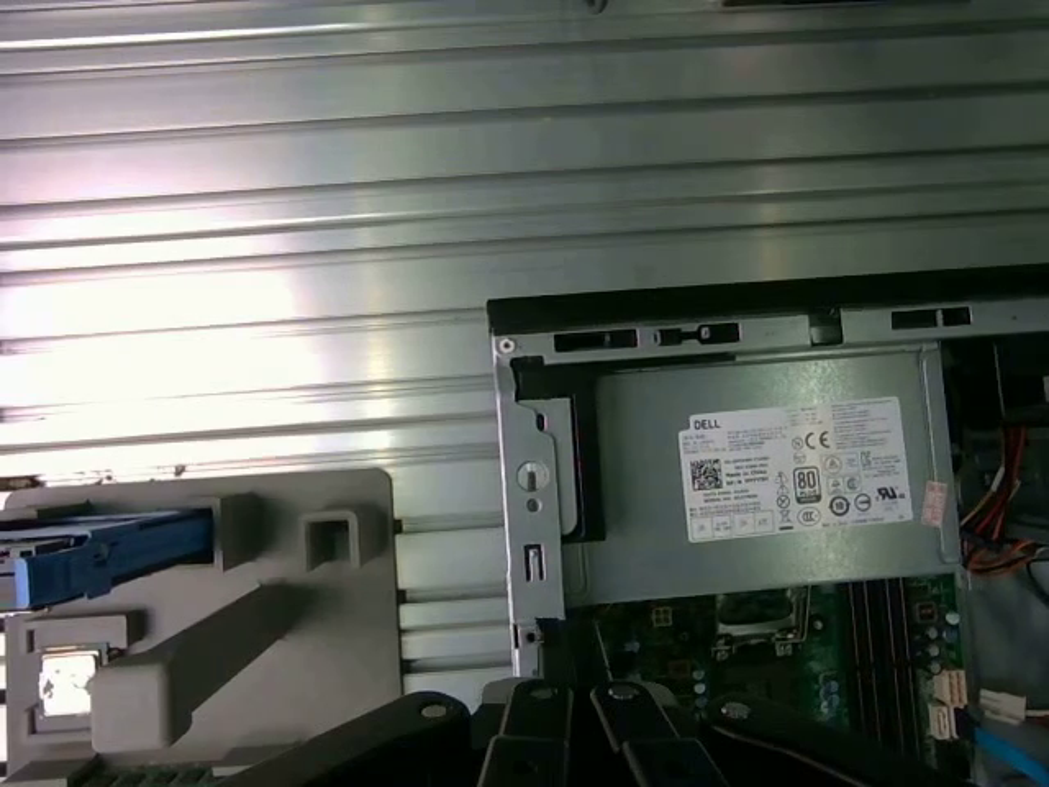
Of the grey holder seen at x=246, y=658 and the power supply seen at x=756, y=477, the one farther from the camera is the grey holder.
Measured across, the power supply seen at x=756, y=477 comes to 7.6 cm.
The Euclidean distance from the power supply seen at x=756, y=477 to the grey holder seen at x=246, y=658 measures 25.2 cm.
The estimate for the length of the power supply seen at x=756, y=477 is 12.0 cm.
